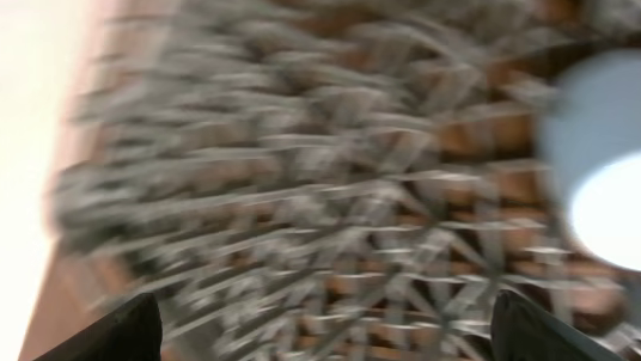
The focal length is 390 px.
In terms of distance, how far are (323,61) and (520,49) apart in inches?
5.77

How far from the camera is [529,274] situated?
252 millimetres

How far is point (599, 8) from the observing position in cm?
21.4

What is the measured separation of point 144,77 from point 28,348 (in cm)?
65.5

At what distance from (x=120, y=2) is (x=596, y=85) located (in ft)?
1.17

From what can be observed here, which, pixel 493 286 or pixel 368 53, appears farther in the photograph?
pixel 368 53

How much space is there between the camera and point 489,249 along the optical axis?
0.26 metres

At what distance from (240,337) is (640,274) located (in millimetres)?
338

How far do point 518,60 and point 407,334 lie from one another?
0.21 meters

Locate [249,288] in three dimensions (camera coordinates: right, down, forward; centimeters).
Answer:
(-7.0, 10.8, 38.7)

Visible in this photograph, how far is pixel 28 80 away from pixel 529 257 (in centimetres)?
54.6

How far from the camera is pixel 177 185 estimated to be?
43.1 cm

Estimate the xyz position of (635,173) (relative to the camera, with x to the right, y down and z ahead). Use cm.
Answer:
(11.5, -0.2, 13.7)

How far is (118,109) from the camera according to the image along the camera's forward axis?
0.40m

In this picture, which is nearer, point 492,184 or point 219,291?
point 492,184

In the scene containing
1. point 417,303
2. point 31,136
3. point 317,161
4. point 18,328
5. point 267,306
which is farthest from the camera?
point 18,328

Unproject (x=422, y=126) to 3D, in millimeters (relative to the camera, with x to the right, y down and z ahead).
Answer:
(72, -38, 273)

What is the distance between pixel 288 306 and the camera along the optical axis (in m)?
0.36

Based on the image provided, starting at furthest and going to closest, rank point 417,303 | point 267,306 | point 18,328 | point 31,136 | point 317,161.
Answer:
point 18,328
point 31,136
point 267,306
point 317,161
point 417,303

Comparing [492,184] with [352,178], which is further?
[352,178]

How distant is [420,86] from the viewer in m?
0.27

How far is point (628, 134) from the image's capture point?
0.14 metres

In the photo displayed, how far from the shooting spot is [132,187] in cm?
44.9
